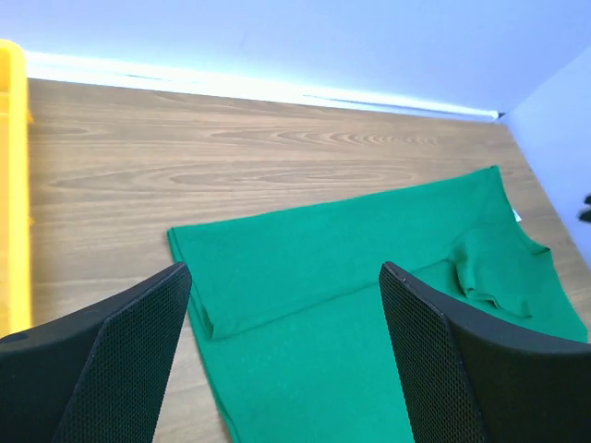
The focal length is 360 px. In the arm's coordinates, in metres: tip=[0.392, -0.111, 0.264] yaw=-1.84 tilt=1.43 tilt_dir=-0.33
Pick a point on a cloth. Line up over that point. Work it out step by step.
Cloth: at (286, 313)
Going straight down, the gripper lands at: (192, 364)
Error right in the picture ≈ 0.098 m
Error up in the picture ≈ 0.061 m
Picture right, in the arm's axes = (cos(yaw), sin(yaw)) = (cos(-1.84), sin(-1.84)) = (-0.266, -0.964)
Picture up, in the arm's axes = (-sin(yaw), cos(yaw)) = (0.964, -0.266)
Move = error right × picture right + error up × picture up = 0.098 × (-0.266, -0.964) + 0.061 × (0.964, -0.266) = (0.033, -0.111) m
New position = tip + move = (0.392, -0.111) + (0.033, -0.111) = (0.425, -0.222) m
Length of the move = √(0.033² + (-0.111)²) = 0.116 m
Lined up already (within 0.02 m)? 0.116 ≥ 0.02, so no
